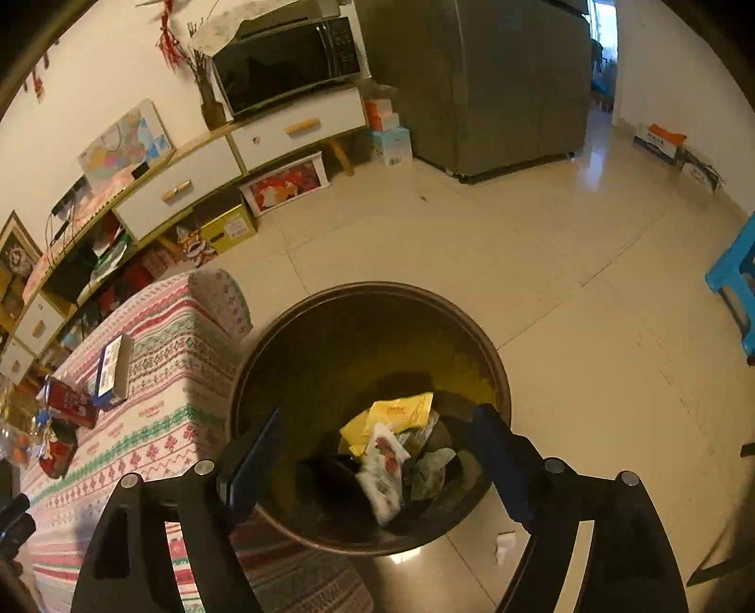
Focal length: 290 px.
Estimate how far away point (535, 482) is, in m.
0.07
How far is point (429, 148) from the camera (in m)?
0.94
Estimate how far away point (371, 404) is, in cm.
47.9
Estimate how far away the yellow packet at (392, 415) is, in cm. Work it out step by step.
True span ≈ 10.7 cm
Edge pixels: (365, 423), (431, 406)
Span in pixels = √((431 − 365)² + (423 − 406)²) = 68 px
Depth = focal length × true span ÷ span in pixels = 290 × 10.7 ÷ 68 = 45.6 cm
